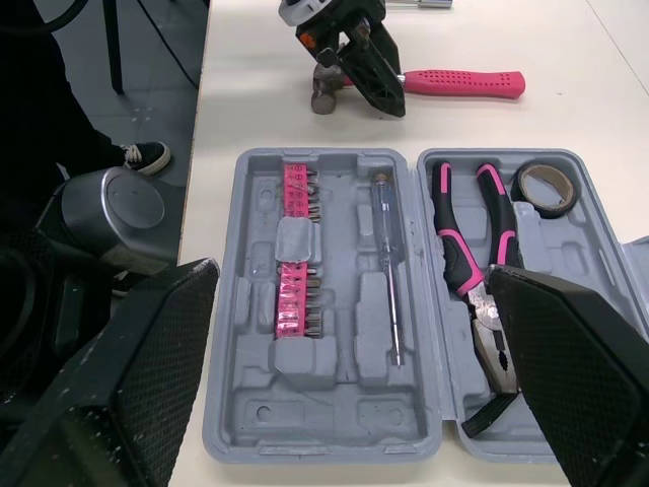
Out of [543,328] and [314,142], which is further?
[314,142]

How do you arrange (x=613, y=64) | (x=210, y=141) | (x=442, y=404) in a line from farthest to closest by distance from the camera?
(x=613, y=64) > (x=210, y=141) > (x=442, y=404)

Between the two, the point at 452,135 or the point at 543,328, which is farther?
the point at 452,135

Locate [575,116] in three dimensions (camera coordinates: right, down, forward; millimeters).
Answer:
(205, -106, 325)

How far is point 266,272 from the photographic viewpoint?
0.244 metres

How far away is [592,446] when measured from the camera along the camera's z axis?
0.208 feet

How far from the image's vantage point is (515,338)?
0.089 m

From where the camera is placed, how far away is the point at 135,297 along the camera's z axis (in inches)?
2.78

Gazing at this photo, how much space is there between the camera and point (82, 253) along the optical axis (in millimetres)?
304

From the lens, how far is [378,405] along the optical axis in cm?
21.0

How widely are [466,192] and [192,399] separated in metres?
0.241

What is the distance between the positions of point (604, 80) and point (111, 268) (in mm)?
461

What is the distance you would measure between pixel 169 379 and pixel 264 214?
20.3 cm

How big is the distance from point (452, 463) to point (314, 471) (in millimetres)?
71

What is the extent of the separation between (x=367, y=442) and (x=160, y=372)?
0.160 metres

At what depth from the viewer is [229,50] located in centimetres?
36.3

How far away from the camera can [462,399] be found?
200 millimetres

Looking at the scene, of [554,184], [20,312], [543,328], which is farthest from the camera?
[554,184]

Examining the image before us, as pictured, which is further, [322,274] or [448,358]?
[322,274]

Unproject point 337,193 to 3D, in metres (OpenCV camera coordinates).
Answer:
(0.007, -0.036, 0.275)

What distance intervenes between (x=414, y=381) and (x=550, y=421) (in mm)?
139

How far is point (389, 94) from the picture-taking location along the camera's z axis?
296mm

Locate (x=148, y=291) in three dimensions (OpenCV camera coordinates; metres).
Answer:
(-0.032, 0.009, 0.072)
